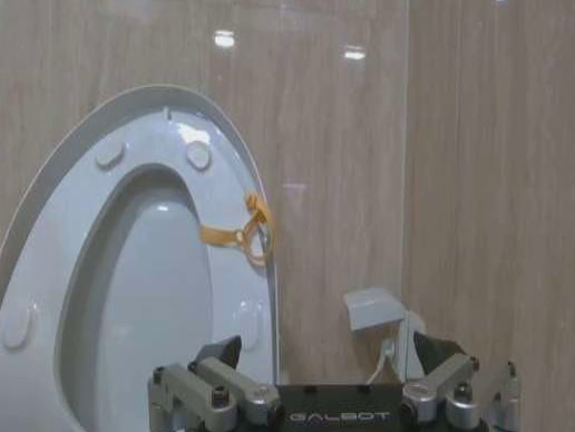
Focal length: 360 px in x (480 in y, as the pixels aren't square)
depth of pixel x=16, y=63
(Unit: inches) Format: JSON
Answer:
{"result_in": 32.9}
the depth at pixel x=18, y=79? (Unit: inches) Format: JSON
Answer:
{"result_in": 32.8}
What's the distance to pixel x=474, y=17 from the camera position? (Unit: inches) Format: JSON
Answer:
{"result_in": 22.2}
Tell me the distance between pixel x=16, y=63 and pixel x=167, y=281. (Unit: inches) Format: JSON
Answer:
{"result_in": 23.5}
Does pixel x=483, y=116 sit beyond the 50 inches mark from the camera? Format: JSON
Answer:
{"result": false}
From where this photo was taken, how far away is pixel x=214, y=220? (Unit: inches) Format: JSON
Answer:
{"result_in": 20.0}
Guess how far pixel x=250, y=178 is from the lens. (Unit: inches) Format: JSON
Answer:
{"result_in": 20.9}
